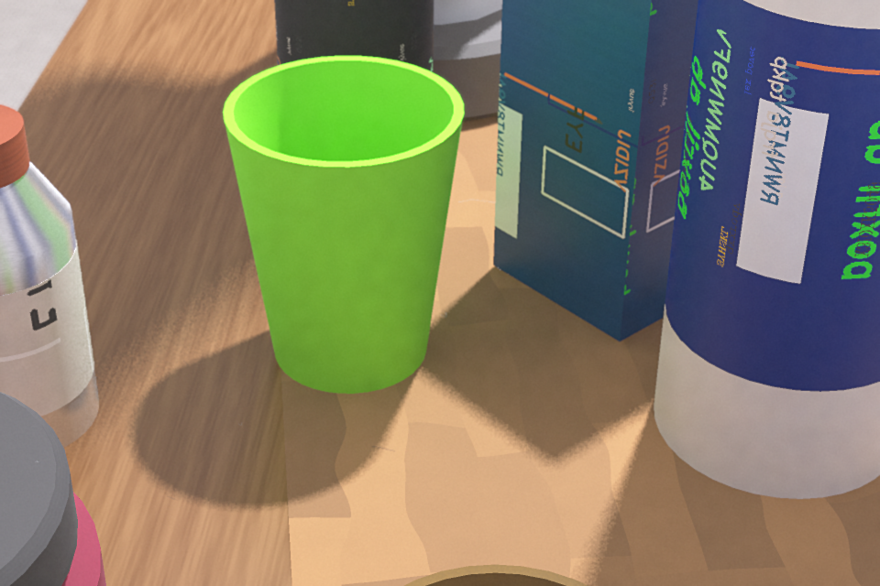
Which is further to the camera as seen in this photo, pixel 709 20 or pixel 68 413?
pixel 68 413

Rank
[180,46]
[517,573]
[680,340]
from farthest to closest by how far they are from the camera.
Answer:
[180,46] > [680,340] > [517,573]

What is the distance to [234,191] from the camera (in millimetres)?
603

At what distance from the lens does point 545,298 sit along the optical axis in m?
0.54

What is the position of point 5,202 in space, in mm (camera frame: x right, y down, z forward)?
(-121, -25, 431)

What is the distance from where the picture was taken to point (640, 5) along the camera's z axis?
0.46 m

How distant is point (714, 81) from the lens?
406mm

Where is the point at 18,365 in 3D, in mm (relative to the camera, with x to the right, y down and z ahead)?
(-122, 21, 450)

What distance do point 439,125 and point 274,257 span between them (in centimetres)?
6.7

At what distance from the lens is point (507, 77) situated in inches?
20.24

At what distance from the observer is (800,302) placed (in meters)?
0.42

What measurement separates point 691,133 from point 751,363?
67 millimetres

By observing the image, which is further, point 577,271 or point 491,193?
point 491,193

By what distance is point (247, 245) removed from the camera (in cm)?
57.0

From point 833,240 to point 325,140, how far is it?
0.577 ft

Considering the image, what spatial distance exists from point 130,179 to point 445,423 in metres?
0.20

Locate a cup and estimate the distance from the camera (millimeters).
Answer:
[346, 218], 450 millimeters

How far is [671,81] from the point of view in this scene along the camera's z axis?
47.6 centimetres
